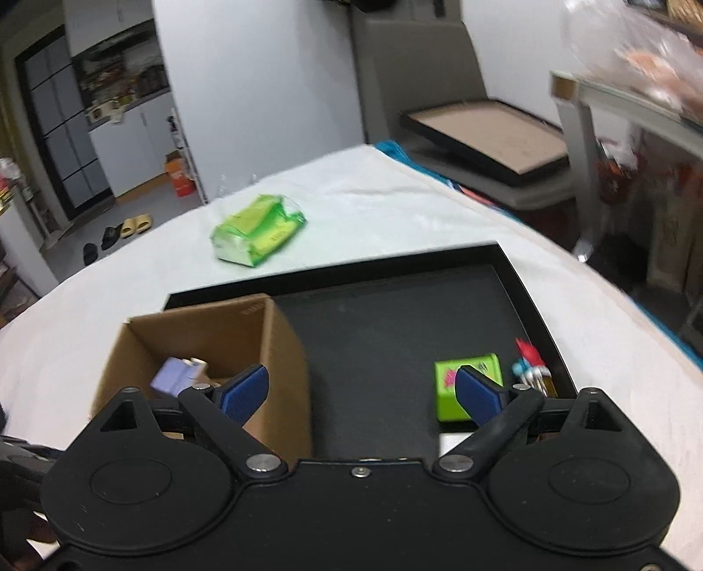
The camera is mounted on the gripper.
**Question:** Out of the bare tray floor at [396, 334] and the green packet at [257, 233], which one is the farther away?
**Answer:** The green packet lies farther out.

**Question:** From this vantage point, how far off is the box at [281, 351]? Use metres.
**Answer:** I'd estimate 0.210m.

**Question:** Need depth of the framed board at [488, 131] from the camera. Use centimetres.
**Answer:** Roughly 66.9cm from the viewpoint.

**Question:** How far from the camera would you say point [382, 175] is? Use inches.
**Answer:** It's roughly 22.6in from the lens.

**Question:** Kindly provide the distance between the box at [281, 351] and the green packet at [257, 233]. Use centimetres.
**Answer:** Close to 28.7cm.

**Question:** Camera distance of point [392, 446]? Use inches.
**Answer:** It's about 9.0in away.

